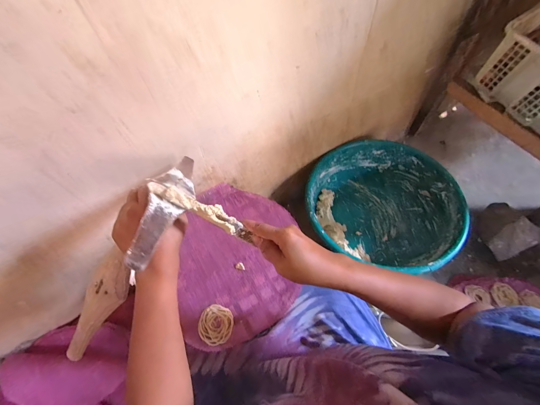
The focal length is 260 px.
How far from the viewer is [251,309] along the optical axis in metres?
0.550

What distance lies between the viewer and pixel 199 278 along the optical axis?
1.931 ft

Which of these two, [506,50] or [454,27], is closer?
[506,50]

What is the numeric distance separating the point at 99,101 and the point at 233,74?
8.79 inches

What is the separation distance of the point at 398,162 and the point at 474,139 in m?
0.430

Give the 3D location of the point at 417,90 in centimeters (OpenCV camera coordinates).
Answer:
(49.4, -37.6, 88.0)

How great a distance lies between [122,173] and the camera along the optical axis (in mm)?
510

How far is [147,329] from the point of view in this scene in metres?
0.349

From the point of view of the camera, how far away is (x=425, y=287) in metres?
0.377

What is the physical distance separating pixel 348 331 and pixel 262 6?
25.69 inches

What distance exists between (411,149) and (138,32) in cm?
78.7

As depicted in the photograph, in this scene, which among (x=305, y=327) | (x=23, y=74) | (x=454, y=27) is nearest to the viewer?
(x=23, y=74)

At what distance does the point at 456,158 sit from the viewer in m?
1.026

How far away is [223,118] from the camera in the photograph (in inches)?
21.15

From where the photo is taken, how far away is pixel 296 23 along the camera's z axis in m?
0.479

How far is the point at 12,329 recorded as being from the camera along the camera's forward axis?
2.145 ft

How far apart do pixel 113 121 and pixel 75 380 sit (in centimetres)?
71.8

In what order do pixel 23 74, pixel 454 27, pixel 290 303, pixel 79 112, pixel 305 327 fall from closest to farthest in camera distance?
pixel 23 74 → pixel 79 112 → pixel 290 303 → pixel 305 327 → pixel 454 27

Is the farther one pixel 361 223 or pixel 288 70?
pixel 361 223

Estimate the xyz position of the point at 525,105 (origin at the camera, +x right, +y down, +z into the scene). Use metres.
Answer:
(0.662, -0.252, 0.681)

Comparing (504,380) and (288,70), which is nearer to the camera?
(504,380)

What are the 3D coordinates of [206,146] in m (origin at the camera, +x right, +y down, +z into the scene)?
(-0.139, -0.123, 0.573)

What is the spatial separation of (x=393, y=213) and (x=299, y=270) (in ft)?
2.309
